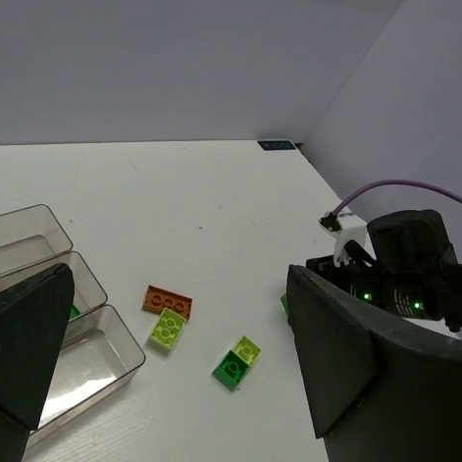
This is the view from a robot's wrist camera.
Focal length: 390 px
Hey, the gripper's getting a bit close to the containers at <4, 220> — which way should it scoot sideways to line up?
left

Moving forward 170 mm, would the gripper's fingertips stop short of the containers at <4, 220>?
yes

